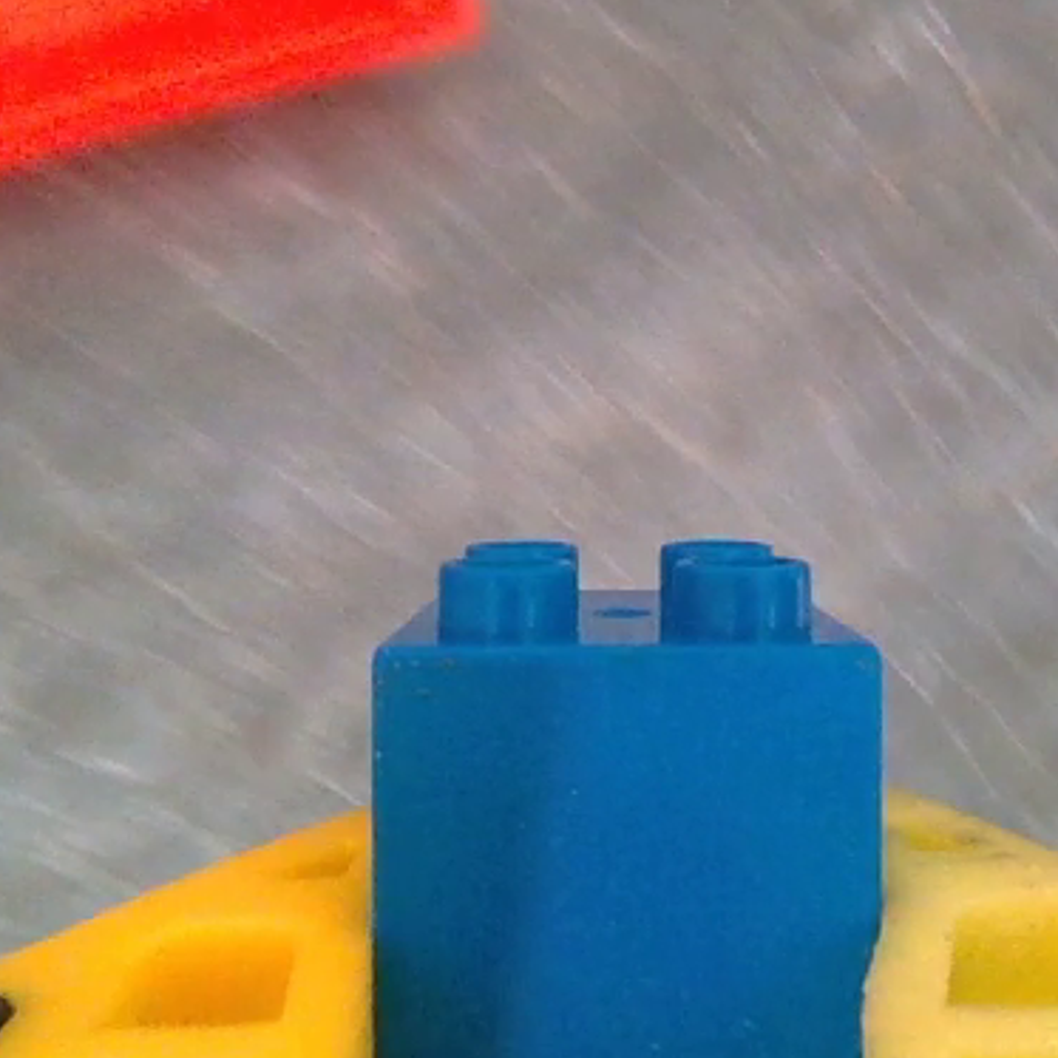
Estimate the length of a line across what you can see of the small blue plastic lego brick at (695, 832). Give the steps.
Real size ≈ 3.1 cm
Endpoints: (375, 832), (880, 832)
Size in pixels = 880 − 375 = 505 px
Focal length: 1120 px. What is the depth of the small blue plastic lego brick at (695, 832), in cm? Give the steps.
Distance = focal length × real size / size in pixels = 1120 × 3.1 / 505 = 6.9 cm
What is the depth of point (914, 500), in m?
0.227
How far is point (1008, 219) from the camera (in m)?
0.247
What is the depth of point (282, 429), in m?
0.207
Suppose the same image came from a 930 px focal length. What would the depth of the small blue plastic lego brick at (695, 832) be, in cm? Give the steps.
Distance = focal length × real size / size in pixels = 930 × 3.1 / 505 = 5.7 cm
